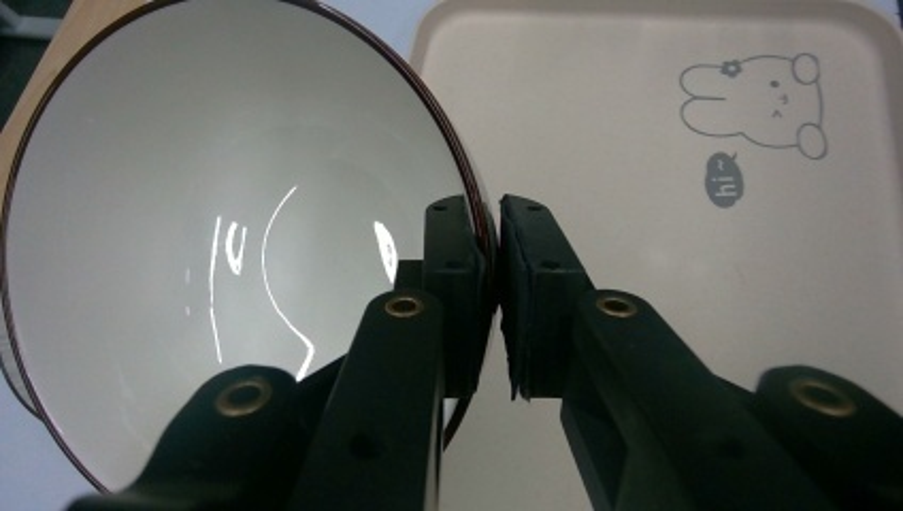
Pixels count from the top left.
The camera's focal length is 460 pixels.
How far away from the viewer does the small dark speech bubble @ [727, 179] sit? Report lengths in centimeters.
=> roughly 23.7 cm
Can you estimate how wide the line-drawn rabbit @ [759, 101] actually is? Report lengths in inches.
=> roughly 2.8 in
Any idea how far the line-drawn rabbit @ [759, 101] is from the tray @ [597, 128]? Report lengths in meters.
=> roughly 0.087 m
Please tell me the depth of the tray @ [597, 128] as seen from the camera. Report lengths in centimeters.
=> roughly 25.8 cm
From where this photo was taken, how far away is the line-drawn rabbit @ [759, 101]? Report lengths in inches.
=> roughly 9.8 in
